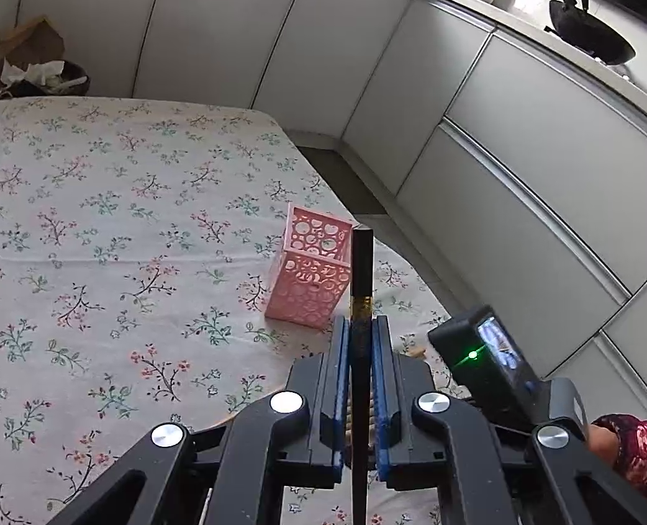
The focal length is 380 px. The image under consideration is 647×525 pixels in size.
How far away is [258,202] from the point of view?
53.9cm

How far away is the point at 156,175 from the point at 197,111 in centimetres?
22.7

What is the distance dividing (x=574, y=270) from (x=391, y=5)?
996mm

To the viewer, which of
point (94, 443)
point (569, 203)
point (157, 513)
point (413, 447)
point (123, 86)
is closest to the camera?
point (157, 513)

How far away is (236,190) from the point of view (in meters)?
0.54

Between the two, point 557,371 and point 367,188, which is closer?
point 557,371

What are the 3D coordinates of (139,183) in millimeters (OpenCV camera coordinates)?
(-248, -99, 461)

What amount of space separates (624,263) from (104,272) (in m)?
0.92

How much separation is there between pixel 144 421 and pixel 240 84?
1.06 metres

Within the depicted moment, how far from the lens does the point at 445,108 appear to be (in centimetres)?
100.8

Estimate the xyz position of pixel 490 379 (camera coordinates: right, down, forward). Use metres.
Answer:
(0.097, 0.071, 0.204)

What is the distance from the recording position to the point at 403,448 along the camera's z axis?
6.7 cm

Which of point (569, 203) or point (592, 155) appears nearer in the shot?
point (592, 155)

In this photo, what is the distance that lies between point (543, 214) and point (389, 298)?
55.9 centimetres

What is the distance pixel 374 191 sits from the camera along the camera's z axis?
4.348ft

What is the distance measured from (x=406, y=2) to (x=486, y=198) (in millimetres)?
740

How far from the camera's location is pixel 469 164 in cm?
96.6

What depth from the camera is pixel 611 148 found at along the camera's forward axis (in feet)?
2.07

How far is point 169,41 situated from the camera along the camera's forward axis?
0.86m

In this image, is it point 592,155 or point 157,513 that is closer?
point 157,513

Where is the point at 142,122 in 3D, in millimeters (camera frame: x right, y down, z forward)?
(-307, -224, 556)

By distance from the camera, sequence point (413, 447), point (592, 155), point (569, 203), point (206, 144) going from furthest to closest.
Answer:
point (569, 203) → point (592, 155) → point (206, 144) → point (413, 447)

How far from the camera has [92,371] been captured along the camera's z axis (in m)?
0.28
